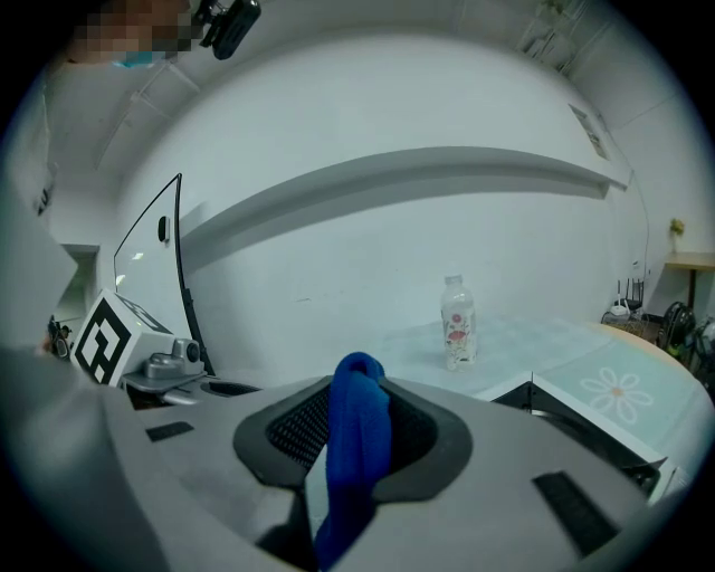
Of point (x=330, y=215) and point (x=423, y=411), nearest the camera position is point (x=423, y=411).
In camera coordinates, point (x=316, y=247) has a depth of 74.2 cm.
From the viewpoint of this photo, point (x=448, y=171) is 65.6 cm away.
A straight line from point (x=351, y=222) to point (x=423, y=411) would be 75.3 cm long.
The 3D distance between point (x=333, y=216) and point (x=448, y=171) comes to 60.2 cm.
